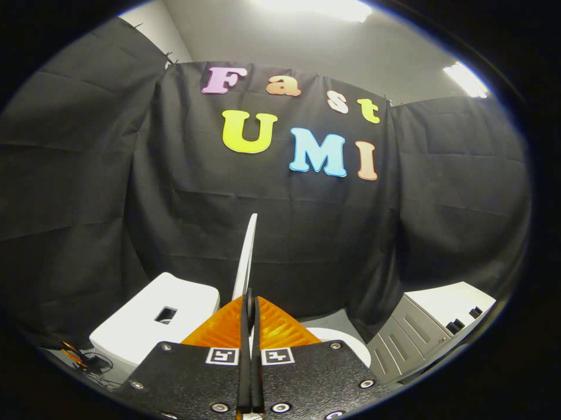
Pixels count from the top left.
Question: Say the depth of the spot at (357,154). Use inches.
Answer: 46.9

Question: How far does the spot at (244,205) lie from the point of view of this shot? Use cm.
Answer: 100.4

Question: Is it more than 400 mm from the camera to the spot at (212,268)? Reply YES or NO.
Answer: YES

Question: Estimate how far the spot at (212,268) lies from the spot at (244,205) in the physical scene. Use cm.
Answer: 43.8

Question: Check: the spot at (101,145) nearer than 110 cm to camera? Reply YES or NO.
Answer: YES

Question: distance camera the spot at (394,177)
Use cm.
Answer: 122.7

